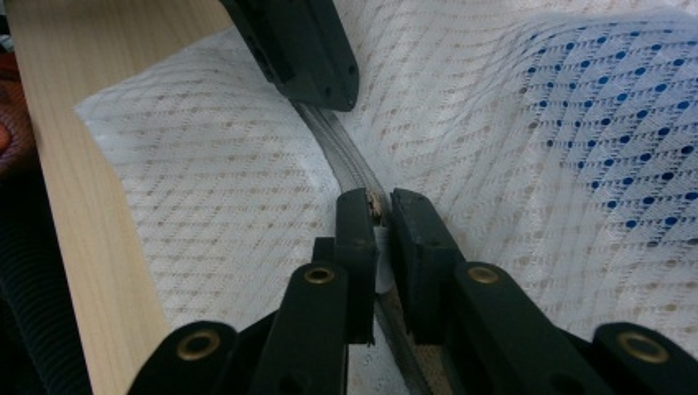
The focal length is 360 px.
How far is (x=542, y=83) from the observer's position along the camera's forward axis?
4.30 inches

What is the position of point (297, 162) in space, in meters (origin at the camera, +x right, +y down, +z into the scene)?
(-0.017, -0.012, 0.121)

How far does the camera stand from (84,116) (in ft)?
0.468

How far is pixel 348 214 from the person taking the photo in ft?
0.280

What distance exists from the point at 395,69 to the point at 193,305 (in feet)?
0.345

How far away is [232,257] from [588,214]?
109 millimetres

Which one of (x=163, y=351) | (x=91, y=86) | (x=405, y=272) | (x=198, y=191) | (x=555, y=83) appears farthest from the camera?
(x=91, y=86)

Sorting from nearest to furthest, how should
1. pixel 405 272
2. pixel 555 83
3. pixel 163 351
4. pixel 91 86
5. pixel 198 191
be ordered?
pixel 163 351
pixel 405 272
pixel 555 83
pixel 198 191
pixel 91 86

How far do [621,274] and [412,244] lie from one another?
0.065 metres

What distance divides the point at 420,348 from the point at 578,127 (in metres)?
0.077

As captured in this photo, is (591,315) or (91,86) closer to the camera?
(591,315)

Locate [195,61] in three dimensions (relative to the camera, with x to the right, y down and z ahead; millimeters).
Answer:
(-59, -52, 137)

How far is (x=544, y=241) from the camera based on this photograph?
10.2 centimetres

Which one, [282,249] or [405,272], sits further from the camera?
[282,249]

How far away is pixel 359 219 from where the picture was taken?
8.4cm

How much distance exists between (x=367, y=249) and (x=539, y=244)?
0.059 meters

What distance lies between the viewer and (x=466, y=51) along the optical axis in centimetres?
12.1

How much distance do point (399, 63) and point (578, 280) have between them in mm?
88

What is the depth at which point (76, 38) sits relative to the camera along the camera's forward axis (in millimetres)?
157

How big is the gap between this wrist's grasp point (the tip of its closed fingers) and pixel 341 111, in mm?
37

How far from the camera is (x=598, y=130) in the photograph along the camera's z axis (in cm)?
10.0

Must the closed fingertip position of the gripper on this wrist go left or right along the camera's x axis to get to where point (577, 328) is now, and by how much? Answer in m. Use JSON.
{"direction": "right", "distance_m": 0.053}

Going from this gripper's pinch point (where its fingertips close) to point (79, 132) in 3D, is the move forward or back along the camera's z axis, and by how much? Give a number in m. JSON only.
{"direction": "forward", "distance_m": 0.032}

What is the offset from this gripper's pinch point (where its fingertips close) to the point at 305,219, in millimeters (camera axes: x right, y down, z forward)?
(-23, 1, 5)

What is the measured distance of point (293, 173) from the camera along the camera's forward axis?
0.121 metres

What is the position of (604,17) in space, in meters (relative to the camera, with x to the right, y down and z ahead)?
(0.077, -0.054, 0.107)

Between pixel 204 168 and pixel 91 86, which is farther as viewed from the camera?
pixel 91 86
